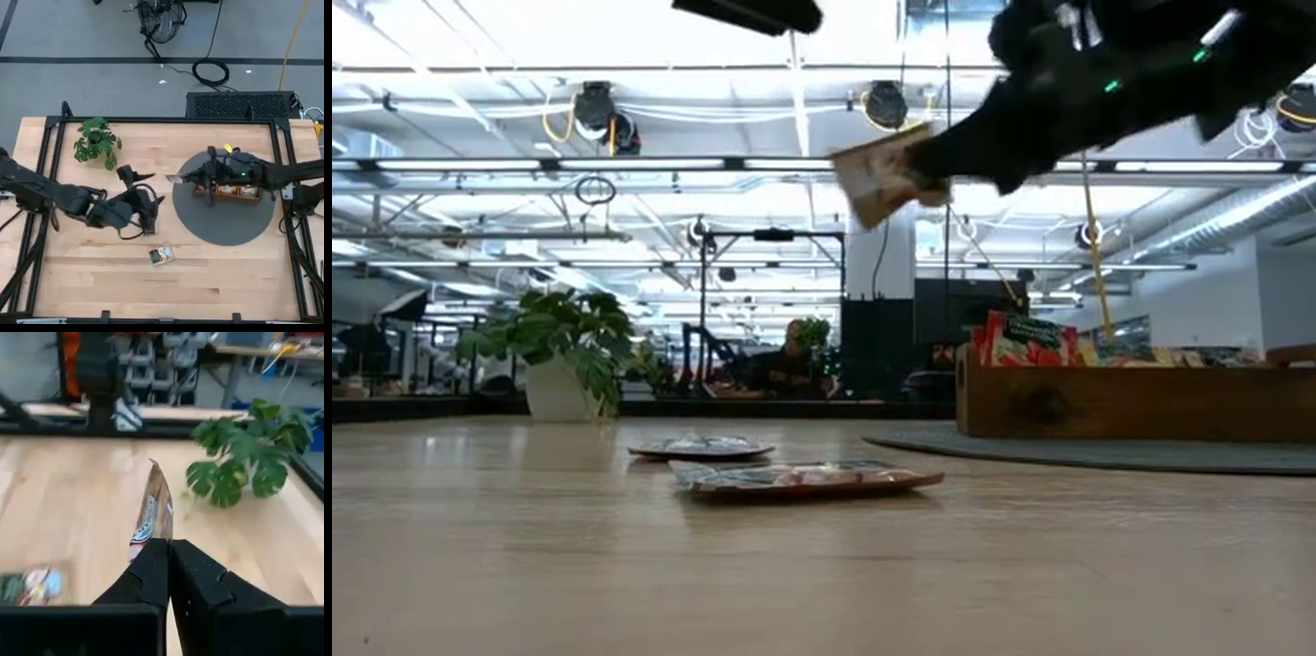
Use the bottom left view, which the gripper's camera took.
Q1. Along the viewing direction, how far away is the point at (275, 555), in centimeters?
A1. 38.2 centimeters.

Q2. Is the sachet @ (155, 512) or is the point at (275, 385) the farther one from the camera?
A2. The point at (275, 385).

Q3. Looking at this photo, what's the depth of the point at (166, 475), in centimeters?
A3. 50.4 centimeters.

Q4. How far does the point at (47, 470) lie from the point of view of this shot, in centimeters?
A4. 47.5 centimeters.

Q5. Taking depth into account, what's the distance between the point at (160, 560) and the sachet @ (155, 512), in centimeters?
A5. 5.8 centimeters.

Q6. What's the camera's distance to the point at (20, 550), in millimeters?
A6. 335 millimeters.

